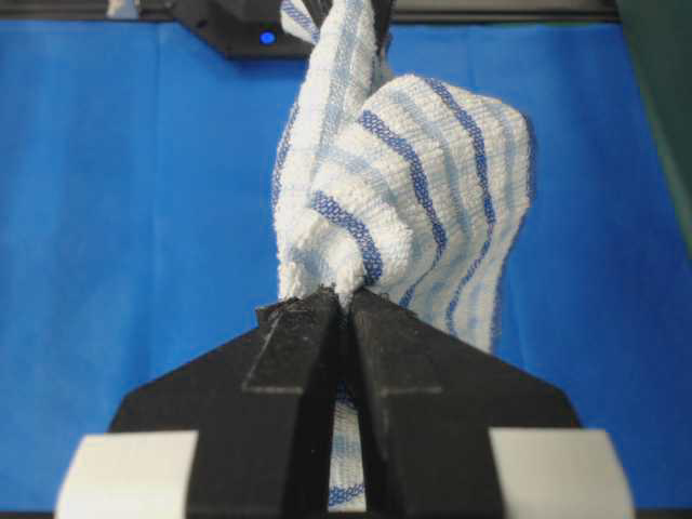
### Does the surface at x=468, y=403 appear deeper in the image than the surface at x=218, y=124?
no

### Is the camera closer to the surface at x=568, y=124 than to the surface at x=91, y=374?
no

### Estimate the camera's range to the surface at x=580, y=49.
around 625 millimeters

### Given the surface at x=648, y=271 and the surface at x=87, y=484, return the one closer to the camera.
the surface at x=87, y=484

